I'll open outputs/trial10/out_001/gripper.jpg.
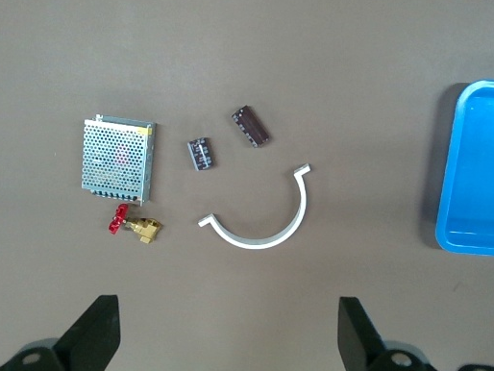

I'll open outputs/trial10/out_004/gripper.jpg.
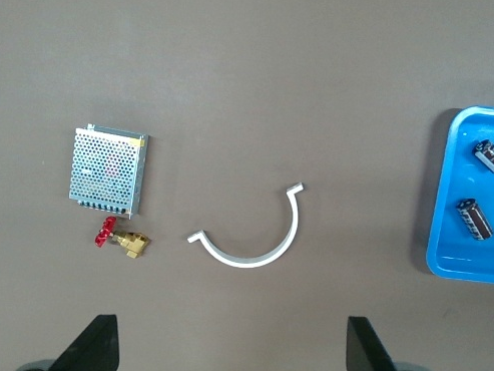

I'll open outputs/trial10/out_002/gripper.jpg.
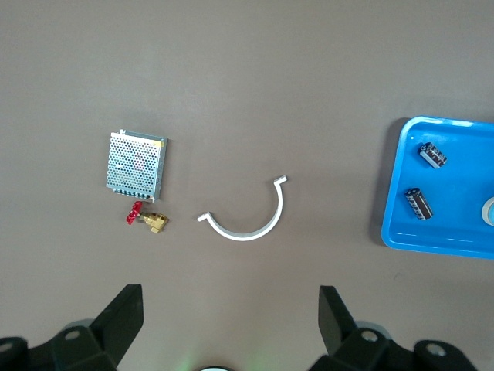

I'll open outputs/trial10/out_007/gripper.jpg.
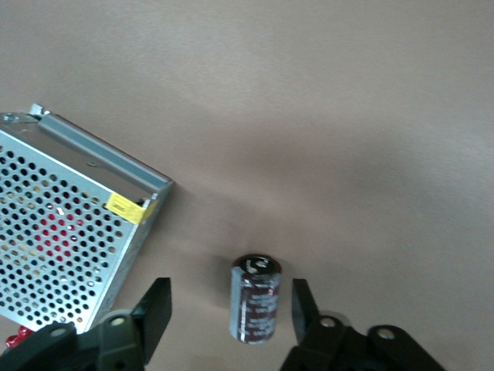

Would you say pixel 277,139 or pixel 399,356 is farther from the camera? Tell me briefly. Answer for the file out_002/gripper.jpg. Between pixel 277,139 and pixel 399,356, the more distant from the lens is pixel 277,139.
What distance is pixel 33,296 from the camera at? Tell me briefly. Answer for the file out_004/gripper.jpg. The camera is separated from pixel 33,296 by 66.6 cm.
